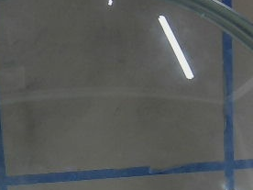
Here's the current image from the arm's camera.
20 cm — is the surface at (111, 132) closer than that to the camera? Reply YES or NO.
NO.
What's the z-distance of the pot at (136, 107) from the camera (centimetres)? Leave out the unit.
43.4
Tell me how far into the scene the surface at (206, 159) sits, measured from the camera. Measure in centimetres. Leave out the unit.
44.8
